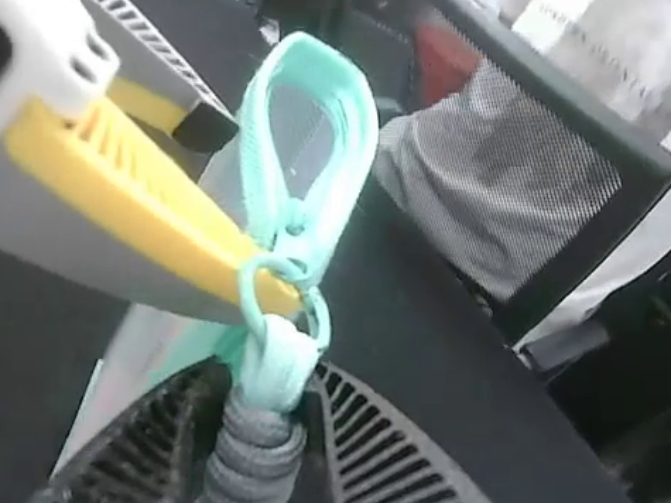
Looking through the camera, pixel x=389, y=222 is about 571 millimeters away.
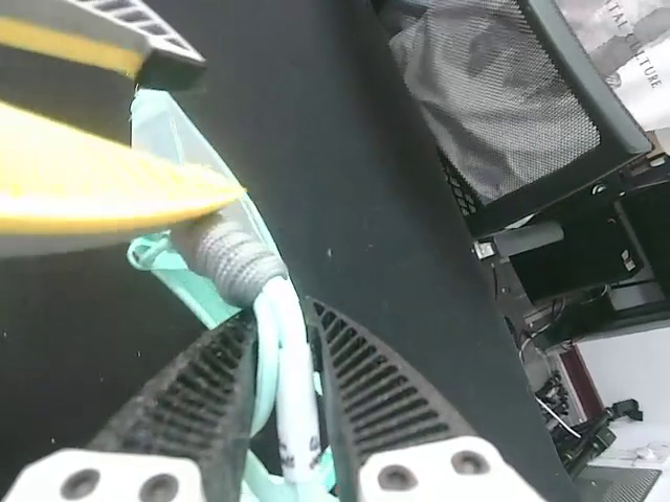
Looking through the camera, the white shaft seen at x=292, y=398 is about 106 millimeters away.
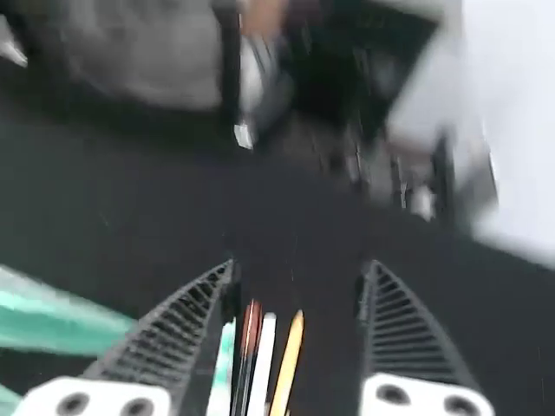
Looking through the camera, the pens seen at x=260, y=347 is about 326 millimeters away.
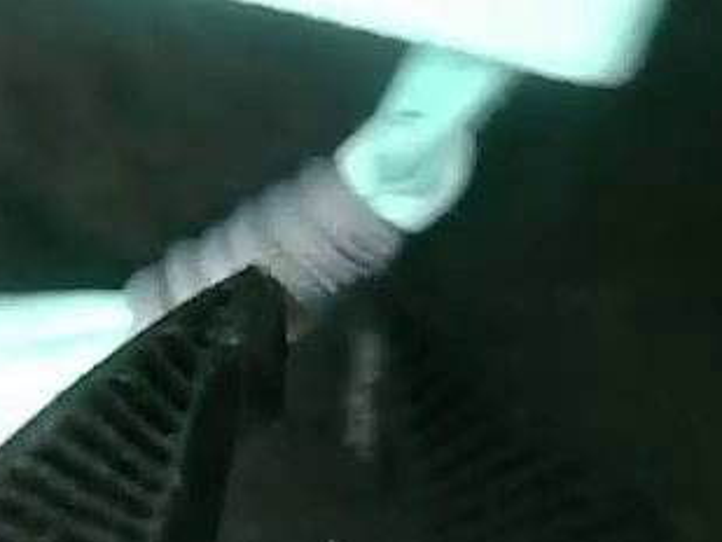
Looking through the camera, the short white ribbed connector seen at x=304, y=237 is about 122 millimeters away.
